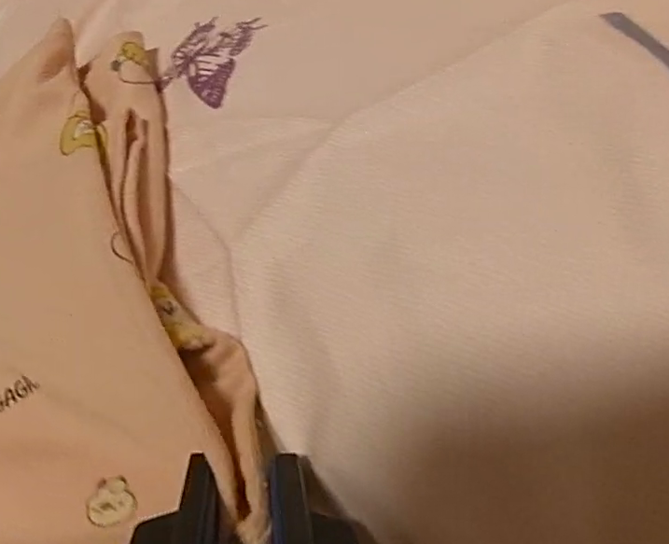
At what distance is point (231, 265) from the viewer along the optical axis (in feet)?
0.47

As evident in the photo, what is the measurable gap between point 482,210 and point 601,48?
0.194ft

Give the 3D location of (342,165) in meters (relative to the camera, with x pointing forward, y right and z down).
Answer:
(0.143, 0.002, -0.027)

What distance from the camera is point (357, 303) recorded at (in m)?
0.12

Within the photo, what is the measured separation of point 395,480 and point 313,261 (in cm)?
5.4

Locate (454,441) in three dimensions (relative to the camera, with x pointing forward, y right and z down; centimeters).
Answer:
(10.3, 2.3, 3.1)

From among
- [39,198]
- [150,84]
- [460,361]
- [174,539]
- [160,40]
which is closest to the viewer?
[174,539]

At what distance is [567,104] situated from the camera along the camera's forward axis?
127 mm

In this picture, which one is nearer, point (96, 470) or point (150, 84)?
point (96, 470)

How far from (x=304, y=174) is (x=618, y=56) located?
3.51 inches

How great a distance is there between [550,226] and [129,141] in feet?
0.42

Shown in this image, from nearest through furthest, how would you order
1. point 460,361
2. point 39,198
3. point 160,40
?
point 460,361
point 39,198
point 160,40

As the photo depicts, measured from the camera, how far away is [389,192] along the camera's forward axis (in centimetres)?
13.4

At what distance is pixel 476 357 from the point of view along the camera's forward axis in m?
0.11

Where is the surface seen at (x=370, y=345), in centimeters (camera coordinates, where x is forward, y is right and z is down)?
(11.8, 0.8, 1.5)

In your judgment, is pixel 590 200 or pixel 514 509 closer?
pixel 514 509

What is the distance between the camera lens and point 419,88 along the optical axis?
0.480 feet

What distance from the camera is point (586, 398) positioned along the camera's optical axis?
0.10 metres

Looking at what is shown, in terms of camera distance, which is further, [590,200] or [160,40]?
[160,40]

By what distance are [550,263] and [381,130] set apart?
0.06m

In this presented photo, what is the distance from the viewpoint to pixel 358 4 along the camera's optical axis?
0.576 feet

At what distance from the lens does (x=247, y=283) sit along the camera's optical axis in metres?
0.14
